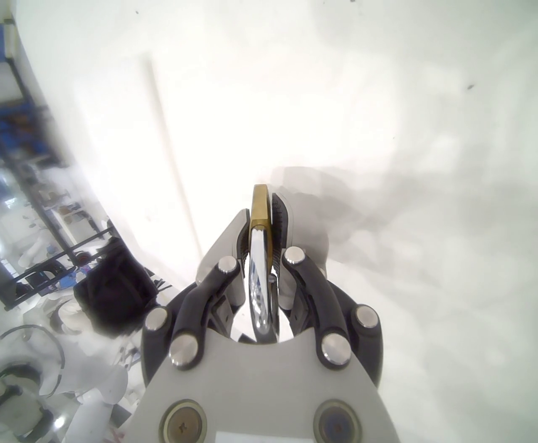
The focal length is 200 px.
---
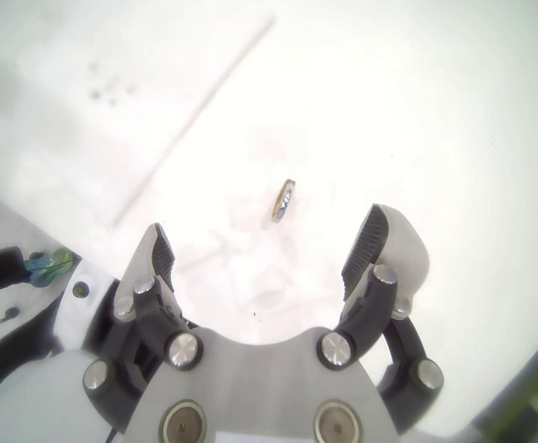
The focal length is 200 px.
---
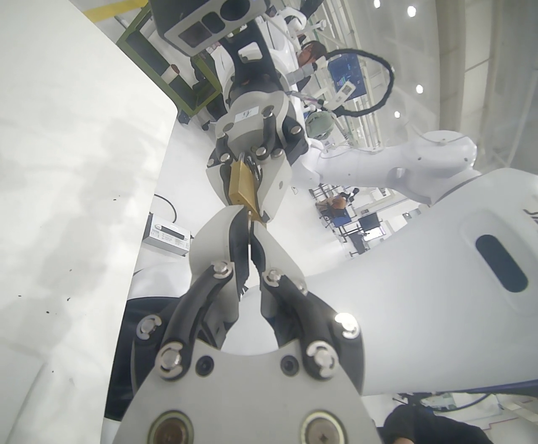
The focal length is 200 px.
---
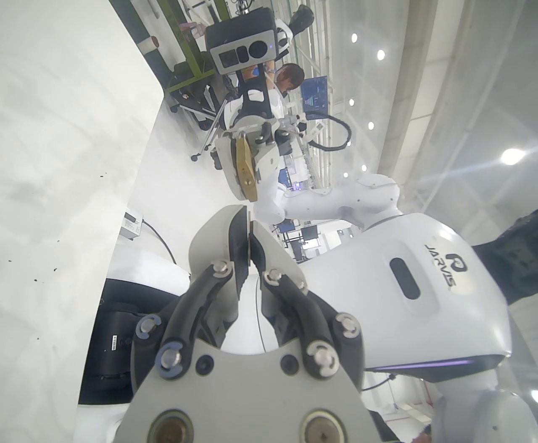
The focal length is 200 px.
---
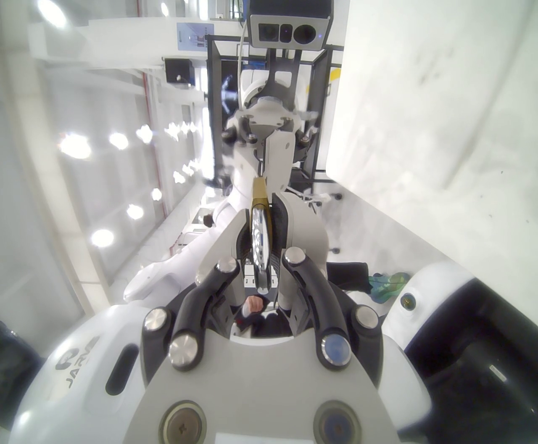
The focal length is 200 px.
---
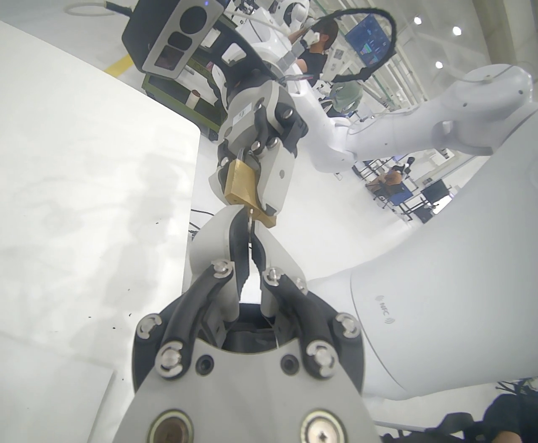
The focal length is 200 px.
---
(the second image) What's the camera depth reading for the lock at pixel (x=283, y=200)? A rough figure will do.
23 centimeters.
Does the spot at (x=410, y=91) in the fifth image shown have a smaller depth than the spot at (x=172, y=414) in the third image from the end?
No.
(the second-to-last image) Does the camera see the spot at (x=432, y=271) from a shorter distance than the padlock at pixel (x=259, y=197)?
No.
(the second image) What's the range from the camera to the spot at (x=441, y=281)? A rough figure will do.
23 centimeters.
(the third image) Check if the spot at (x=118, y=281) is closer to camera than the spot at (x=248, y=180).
No.
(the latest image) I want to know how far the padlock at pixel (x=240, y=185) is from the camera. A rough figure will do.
13 centimeters.
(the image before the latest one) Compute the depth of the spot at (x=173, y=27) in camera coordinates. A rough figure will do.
243 centimeters.
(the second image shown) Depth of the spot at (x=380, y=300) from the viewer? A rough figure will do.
7 centimeters.
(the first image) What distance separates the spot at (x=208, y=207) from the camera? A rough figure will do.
19 centimeters.
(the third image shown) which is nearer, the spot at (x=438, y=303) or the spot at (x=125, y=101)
The spot at (x=438, y=303).
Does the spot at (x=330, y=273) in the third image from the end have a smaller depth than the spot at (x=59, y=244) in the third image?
No.
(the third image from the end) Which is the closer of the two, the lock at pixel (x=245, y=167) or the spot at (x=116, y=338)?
The lock at pixel (x=245, y=167).
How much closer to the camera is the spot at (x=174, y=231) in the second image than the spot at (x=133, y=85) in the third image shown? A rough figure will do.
18 centimeters.
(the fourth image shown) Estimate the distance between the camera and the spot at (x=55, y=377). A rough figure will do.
17 centimeters.
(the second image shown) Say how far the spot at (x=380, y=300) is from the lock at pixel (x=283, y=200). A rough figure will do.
17 centimeters.
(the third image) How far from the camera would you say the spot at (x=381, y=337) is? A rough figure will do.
26 centimeters.
